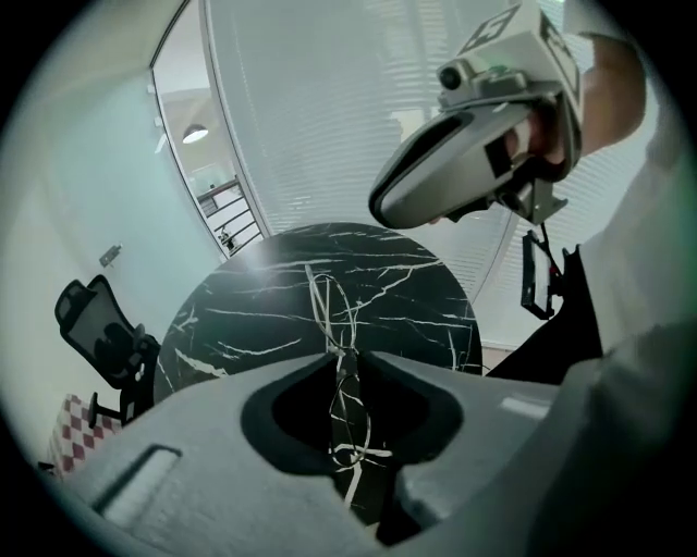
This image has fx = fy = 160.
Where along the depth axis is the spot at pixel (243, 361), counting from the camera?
Looks like 0.258 meters.
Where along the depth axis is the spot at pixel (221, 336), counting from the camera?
Looks like 0.306 meters.
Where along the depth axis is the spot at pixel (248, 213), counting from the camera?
Looks like 1.992 meters.
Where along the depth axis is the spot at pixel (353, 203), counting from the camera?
Looks like 0.601 meters.
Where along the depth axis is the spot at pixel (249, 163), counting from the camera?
Looks like 0.631 meters.
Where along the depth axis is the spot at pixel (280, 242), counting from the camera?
Looks like 0.586 meters.
